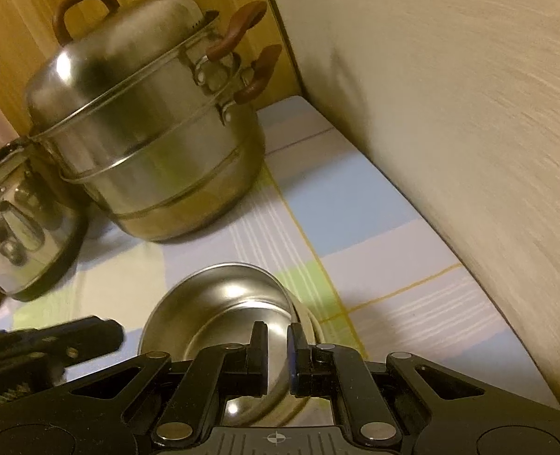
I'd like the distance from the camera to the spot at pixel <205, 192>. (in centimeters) 40.5 centimetres
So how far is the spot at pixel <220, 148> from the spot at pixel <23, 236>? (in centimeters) 32.5 centimetres
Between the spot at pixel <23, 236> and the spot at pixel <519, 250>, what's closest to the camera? The spot at pixel <519, 250>
